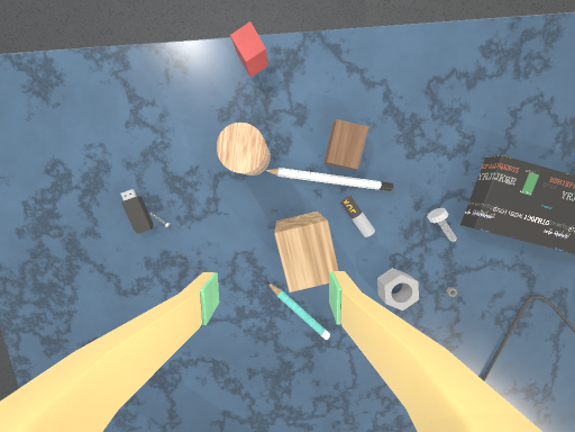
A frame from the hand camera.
Question: What's the depth to the point at 24,359 (cm)? Answer in JSON.
Answer: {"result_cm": 27.6}

Question: What's the depth to the nut @ 403,294 (cm)? Answer in JSON.
Answer: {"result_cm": 26.3}

Question: What's the depth to the pen @ 300,312 (cm)? Answer in JSON.
Answer: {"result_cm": 26.4}

Question: What's the depth to the plug (cm)? Answer in JSON.
Answer: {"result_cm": 24.3}

Question: What's the depth to the pencil @ 331,179 (cm)? Answer in JSON.
Answer: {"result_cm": 24.1}

Question: What's the depth to the battery (cm)? Answer in JSON.
Answer: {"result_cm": 24.2}

Question: Along the gripper frame's vertical axis, how far is the pencil @ 331,179 from where the gripper points (cm)? Answer in JSON. Count down as positive.
Answer: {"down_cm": -6.9}

